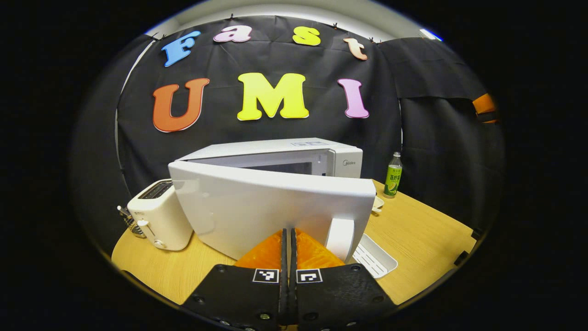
Q: distance from camera to the spot at pixel (351,189)?
A: 4.6 inches
Q: So which is further, the spot at pixel (216,67) or the spot at pixel (263,203)?
A: the spot at pixel (216,67)
Q: Give the depth of the spot at pixel (229,145) relative to the camera.
A: 15.1 inches
Q: What's the camera depth reading for the spot at pixel (259,222)?
A: 6.2 inches
Q: Estimate the camera's range to the spot at pixel (206,155).
A: 10.1 inches
Q: Estimate how far from the lens the spot at pixel (279,269) is.
A: 2.9 inches
